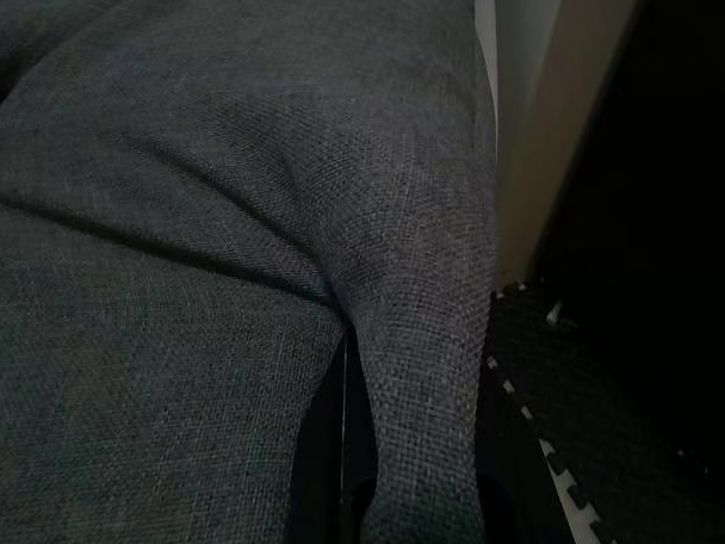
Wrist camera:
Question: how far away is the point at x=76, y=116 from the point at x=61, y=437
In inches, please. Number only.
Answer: 3.7

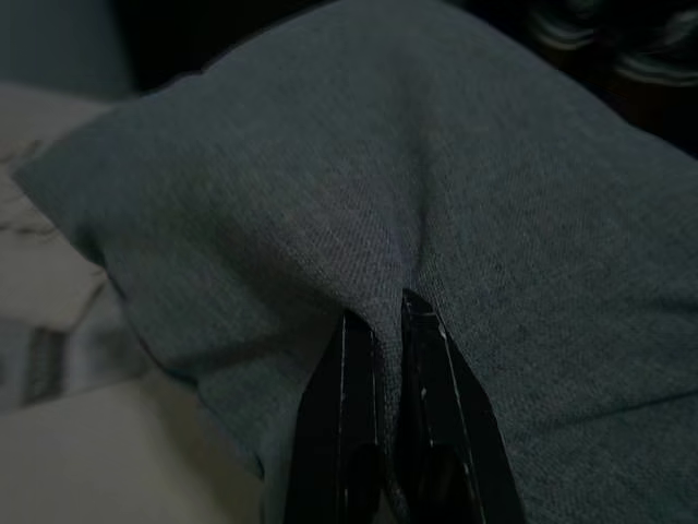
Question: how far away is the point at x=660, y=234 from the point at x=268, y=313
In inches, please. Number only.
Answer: 4.1

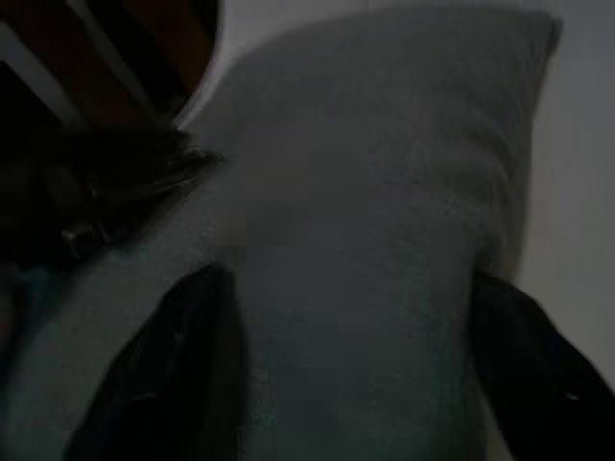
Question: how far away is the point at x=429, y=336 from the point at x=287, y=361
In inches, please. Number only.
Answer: 1.4

